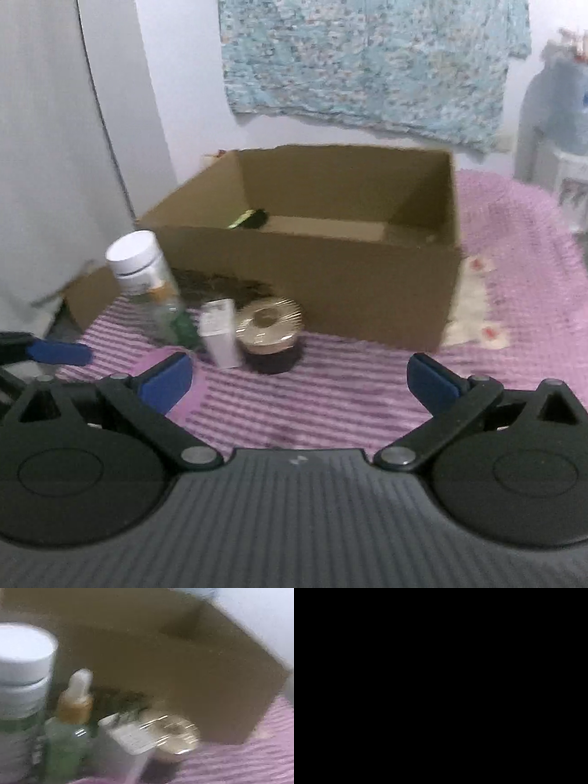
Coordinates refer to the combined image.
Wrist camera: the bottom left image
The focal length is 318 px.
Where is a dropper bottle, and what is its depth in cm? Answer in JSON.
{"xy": [70, 729], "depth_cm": 21.4}
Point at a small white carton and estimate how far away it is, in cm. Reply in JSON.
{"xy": [124, 751], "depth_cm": 24.9}
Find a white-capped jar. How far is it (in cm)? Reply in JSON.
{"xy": [12, 703], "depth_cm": 18.8}
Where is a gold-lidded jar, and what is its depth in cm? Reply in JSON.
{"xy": [172, 736], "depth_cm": 28.7}
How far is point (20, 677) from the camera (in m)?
0.178
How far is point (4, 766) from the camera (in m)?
0.220
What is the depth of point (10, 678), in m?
0.176
